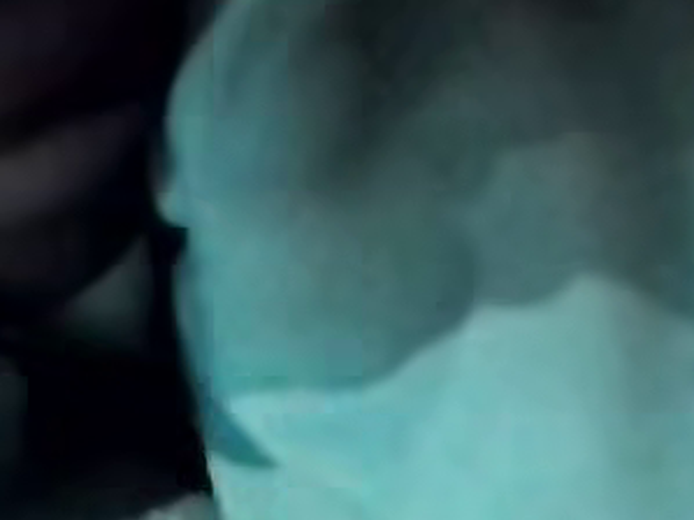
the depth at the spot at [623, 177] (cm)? 7.1 cm
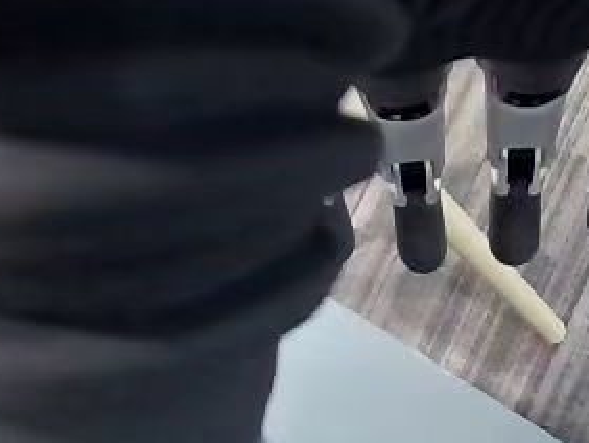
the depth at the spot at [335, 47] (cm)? 5.9 cm
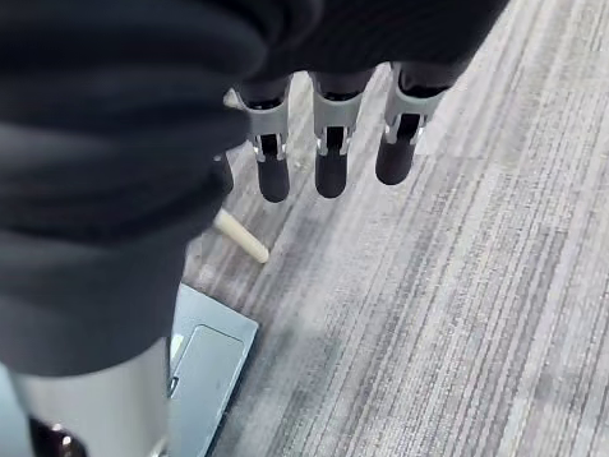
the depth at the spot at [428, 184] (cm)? 53.5 cm
